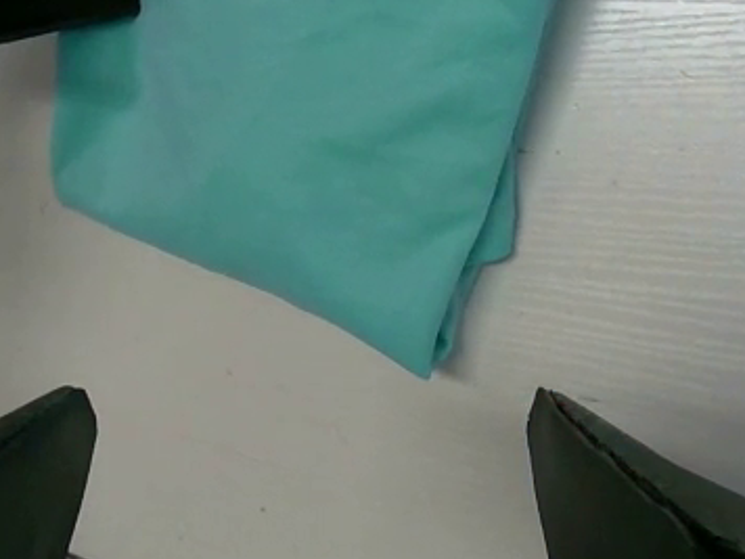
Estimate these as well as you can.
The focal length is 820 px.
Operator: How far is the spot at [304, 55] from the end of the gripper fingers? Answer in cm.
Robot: From the end effector fingertips to the spot at [304, 55] it is 21.4cm.
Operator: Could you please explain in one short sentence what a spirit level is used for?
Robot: A spirit level is used to check whether a surface is perfectly horizontal or vertical.
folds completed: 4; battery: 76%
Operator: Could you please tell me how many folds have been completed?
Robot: 4 folds have been completed.
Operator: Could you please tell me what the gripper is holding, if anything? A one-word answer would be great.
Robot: Nothing
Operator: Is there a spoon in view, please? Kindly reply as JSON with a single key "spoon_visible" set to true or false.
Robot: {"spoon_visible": false}
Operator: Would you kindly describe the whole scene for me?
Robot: A folded piece of teal fabric lies on a pale, whitish surface with a faint wood-like grain. Two dark gripper fingers reach in from the lower corners, with an open space between them. Part of another dark object shows at the upper left edge.
